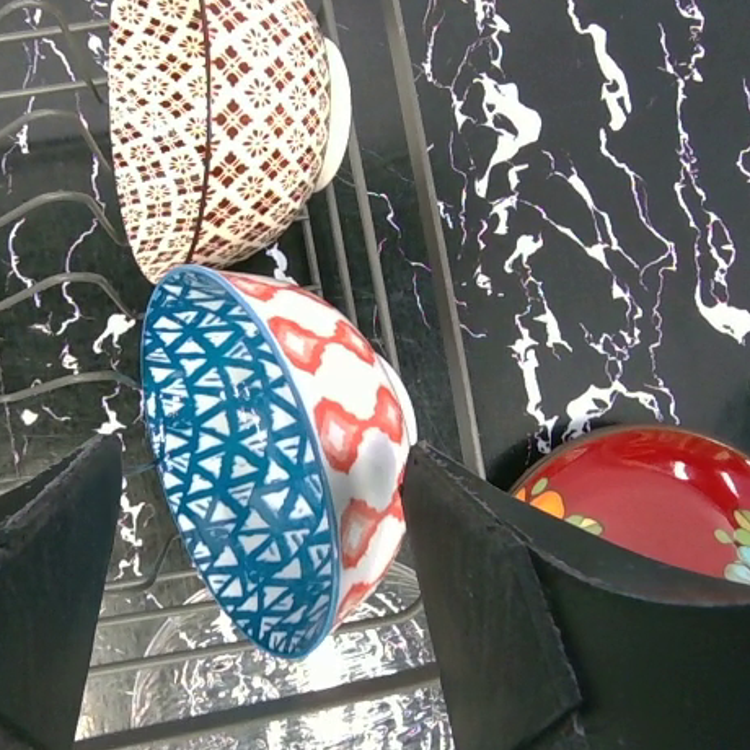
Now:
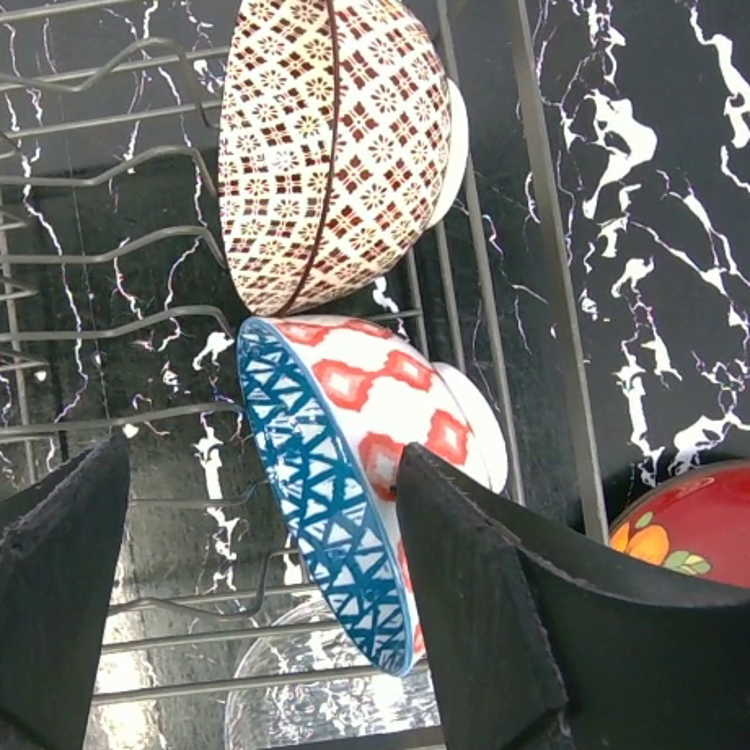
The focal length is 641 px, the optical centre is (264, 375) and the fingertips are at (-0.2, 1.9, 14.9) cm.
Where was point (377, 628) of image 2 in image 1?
[264, 610]
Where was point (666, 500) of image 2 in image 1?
[556, 466]
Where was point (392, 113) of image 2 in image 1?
[265, 57]
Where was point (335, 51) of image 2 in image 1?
out of view
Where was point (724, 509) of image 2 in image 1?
[611, 472]
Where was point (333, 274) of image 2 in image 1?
[226, 228]
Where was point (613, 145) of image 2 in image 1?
[502, 127]
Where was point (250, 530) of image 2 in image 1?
[156, 515]
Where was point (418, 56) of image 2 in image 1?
[287, 4]
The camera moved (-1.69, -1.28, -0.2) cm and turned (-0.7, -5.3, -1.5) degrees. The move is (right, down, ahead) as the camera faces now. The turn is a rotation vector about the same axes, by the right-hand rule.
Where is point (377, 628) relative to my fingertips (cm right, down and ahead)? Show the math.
Match in image 1: (264, 610)
Lens distortion: small
Without the rotation = (264, 610) rotated by (0.7, 5.3, 1.5) degrees = (317, 603)
Parallax in x = 317 - 377 = -60 px
Pixels from centre = 317 - 264 = 53 px
Depth = (focal length · move right - pixels from centre · move ahead) / parallax = (641 · (-1.69) - 53 · (-0.2)) / (-60) = (-1083.29 - (-10.6)) / (-60) = -1072.69 / (-60) = 17.9 cm
Right of the camera = (x - centre x) · depth / focal length = (377 - 264) · 17.9 / 641 = 3.2 cm
Down from the camera = (y - centre y) · depth / focal length = (628 - 375) · 17.9 / 641 = 7.1 cm
Offset = (right, down, depth) - fingertips = (3.2, 7.1, 17.9) - (-0.2, 1.9, 14.9) = (3.4, 5.2, 3.0) cm
Between the fingers? no
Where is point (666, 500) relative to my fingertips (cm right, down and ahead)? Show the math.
Match in image 1: (556, 466)
Lens distortion: small, but the point shifts too little to triangulate reliably
Depth ≈ 26.1 cm
Right of the camera ≈ 16.6 cm
Down from the camera ≈ 5.2 cm
Offset = (right, down, depth) - fingertips = (16.6, 5.2, 26.1) - (-0.2, 1.9, 14.9) = (16.8, 3.3, 11.2) cm
Between the fingers? no
